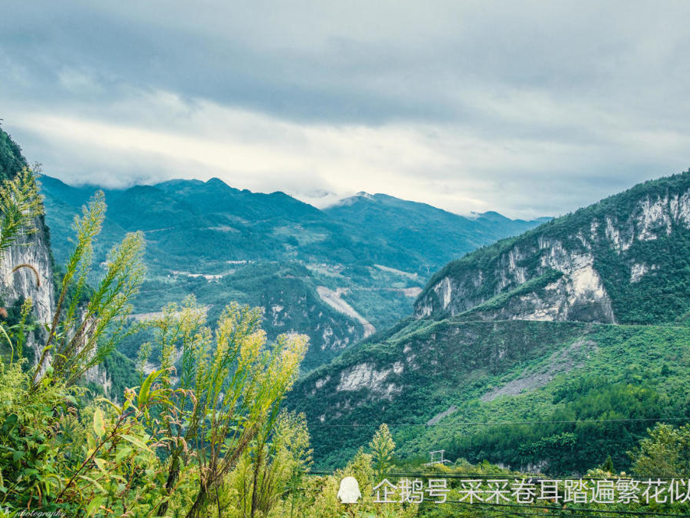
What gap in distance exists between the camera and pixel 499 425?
5425cm

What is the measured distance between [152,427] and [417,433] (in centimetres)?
7262

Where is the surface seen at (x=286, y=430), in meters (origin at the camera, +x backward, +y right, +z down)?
(-8.84, -1.20, 3.53)

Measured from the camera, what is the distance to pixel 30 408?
2.54m

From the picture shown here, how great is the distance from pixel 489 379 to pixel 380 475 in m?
73.4

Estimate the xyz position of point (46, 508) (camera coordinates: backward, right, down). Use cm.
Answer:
(-229, -159, 133)

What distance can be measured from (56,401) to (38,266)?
258 ft

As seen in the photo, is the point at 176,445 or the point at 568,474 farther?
the point at 568,474

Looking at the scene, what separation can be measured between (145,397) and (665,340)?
257 feet

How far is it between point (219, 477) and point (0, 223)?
3352 millimetres

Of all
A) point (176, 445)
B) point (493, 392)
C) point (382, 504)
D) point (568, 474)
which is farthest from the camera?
point (493, 392)

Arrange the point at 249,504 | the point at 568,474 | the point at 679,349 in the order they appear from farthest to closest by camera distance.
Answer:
1. the point at 679,349
2. the point at 568,474
3. the point at 249,504

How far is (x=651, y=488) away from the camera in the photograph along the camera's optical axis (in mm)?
18259

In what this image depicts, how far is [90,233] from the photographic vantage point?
3.67 m

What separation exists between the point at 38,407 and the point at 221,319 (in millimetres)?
3147

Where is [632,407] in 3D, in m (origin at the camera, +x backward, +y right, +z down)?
(-45.65, 30.85, 15.93)

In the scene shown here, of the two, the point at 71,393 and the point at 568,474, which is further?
the point at 568,474

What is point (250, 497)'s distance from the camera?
24.3 ft

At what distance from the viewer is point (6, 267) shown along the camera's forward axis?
4837 cm

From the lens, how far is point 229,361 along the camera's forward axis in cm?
504

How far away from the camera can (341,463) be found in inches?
2534

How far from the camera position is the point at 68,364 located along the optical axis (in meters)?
3.28

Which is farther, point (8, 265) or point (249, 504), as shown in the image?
point (8, 265)
